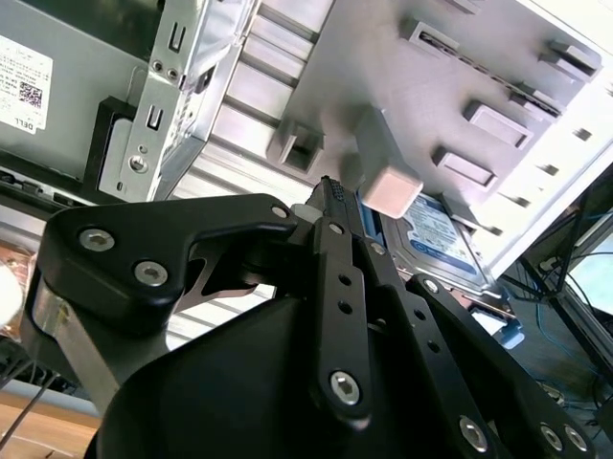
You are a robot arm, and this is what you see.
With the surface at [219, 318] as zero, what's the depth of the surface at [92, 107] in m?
-0.295 m
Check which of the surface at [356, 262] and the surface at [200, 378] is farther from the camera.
the surface at [356, 262]
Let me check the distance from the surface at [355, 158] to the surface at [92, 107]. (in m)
0.228 m
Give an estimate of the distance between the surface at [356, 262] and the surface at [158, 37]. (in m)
0.124 m
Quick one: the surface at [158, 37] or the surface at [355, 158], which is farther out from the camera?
the surface at [355, 158]
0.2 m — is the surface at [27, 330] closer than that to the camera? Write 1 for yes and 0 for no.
1
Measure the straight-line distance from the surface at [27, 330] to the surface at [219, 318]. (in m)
0.408 m
